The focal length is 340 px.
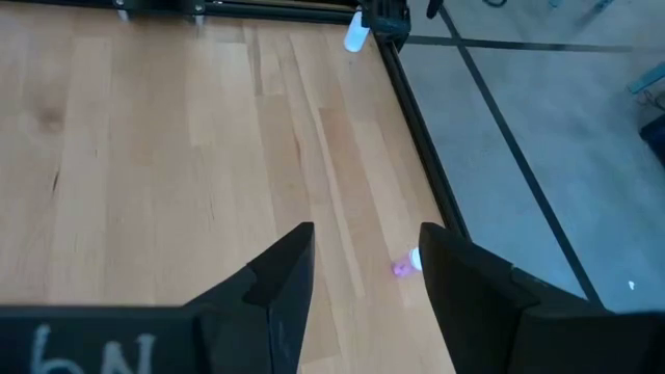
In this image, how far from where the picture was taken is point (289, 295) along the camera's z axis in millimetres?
75

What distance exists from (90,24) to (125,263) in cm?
36.6

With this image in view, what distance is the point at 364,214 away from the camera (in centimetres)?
46.4

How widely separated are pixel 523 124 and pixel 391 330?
201.9 centimetres

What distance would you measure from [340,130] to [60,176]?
36.2 cm

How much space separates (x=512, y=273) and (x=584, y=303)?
0.54 inches

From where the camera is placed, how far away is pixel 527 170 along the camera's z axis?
184.1 cm

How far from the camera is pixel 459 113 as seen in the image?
1.90m

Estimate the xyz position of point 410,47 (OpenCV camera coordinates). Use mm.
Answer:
(492, -838, 2048)

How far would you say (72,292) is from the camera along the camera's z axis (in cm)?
33.6

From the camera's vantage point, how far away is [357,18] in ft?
1.83

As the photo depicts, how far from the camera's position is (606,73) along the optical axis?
2.54 metres

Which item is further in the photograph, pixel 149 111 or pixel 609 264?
pixel 609 264

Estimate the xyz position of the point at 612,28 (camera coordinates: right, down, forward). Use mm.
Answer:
(2482, -1362, 2903)

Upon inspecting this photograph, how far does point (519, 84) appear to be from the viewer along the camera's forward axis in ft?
7.13

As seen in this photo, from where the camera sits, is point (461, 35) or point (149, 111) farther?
point (461, 35)

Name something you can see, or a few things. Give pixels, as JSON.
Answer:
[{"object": "small pink bottle", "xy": [404, 266]}]

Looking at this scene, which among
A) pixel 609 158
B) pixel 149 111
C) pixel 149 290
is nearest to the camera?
pixel 149 290
